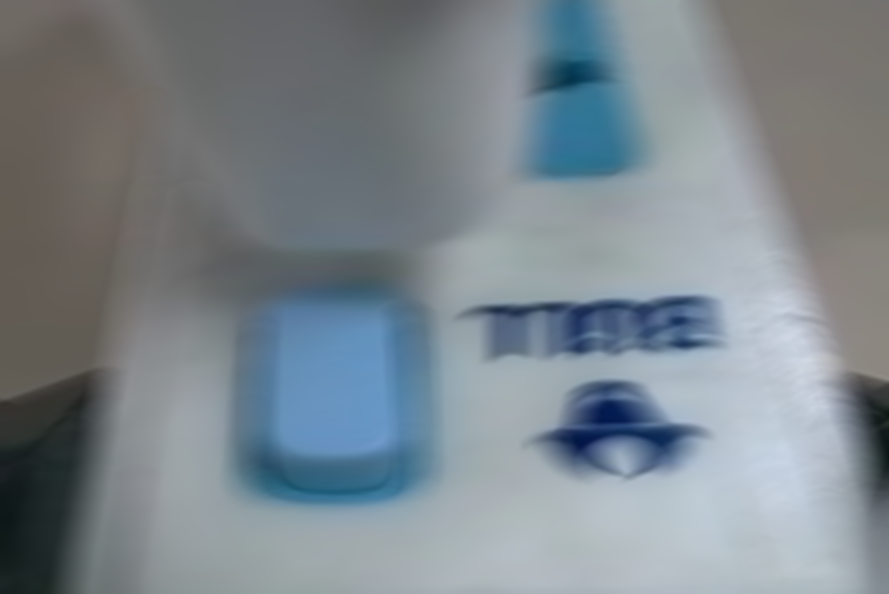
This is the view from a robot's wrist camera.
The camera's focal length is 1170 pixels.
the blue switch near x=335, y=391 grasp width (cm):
1.2
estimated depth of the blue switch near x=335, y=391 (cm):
8.5
